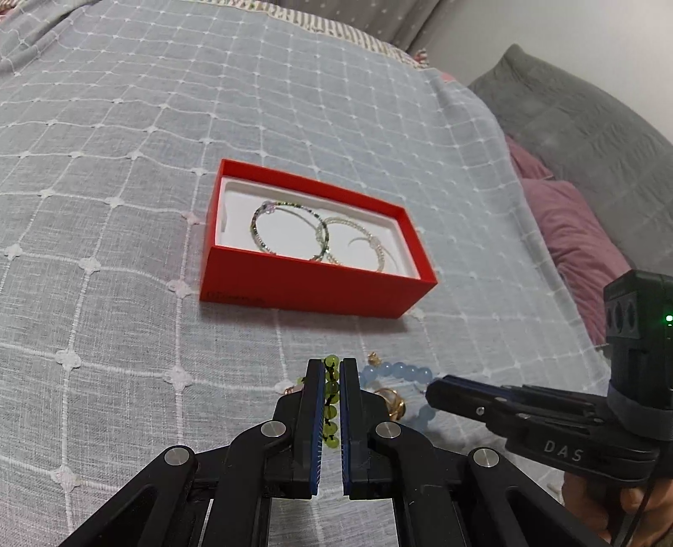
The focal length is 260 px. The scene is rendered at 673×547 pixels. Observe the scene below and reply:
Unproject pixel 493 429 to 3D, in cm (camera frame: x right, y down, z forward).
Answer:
(8.3, 7.9, 13.6)

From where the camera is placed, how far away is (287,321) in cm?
22.7

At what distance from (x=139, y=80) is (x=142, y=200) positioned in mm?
330

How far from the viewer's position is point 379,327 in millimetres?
268

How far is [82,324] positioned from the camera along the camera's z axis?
0.469 ft

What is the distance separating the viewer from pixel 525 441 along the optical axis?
107 millimetres

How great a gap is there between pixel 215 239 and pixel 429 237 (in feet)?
1.012

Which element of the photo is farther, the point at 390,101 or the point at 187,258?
the point at 390,101

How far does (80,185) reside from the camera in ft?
0.642

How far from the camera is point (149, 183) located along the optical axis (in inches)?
9.33

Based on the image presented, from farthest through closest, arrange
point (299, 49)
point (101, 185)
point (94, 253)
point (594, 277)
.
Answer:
point (299, 49)
point (594, 277)
point (101, 185)
point (94, 253)

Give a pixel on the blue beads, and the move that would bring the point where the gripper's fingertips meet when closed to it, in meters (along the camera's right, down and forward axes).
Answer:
[400,373], offset (0.052, 0.040, 0.114)

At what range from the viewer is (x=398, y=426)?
81mm

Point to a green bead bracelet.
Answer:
(331,404)

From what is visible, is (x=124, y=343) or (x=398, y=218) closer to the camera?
(x=124, y=343)

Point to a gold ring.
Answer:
(393, 406)

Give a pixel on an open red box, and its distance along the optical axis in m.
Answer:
[307, 290], 0.219 m

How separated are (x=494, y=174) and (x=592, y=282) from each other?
353 millimetres

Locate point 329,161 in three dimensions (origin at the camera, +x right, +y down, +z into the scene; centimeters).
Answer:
(-1.1, -17.1, 41.9)

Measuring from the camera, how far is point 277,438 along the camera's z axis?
0.075 meters

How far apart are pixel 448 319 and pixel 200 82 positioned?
0.543 meters
